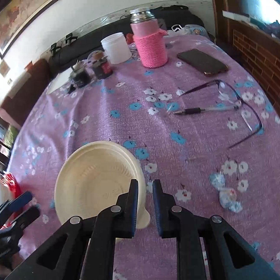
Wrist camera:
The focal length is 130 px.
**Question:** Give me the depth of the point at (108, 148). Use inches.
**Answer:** The point at (108, 148) sits about 7.0 inches away.

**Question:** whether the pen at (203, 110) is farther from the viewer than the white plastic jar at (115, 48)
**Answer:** No.

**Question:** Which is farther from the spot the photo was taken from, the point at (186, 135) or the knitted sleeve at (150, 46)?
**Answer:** My answer is the knitted sleeve at (150, 46).

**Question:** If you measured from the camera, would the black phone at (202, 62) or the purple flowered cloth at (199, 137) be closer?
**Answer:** Should be the purple flowered cloth.

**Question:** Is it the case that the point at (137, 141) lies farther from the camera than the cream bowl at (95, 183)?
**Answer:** Yes.

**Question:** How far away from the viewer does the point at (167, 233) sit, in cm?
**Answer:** Maybe 6.0 centimeters.

